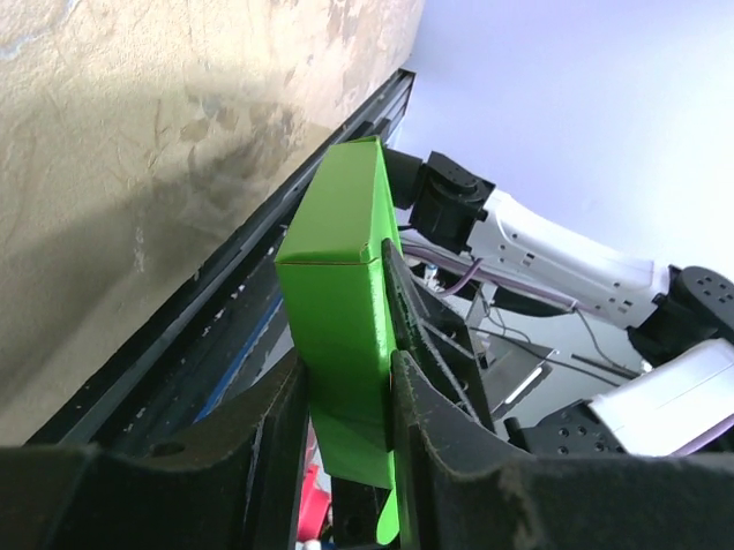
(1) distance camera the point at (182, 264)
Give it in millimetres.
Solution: 190 mm
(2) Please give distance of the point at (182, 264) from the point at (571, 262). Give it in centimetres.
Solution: 39.4 cm
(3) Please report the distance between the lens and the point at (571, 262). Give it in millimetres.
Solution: 458 mm
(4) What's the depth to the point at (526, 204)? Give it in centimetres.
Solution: 81.0 cm
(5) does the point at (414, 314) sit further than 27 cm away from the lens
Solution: No
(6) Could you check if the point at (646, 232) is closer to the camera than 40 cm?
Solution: No
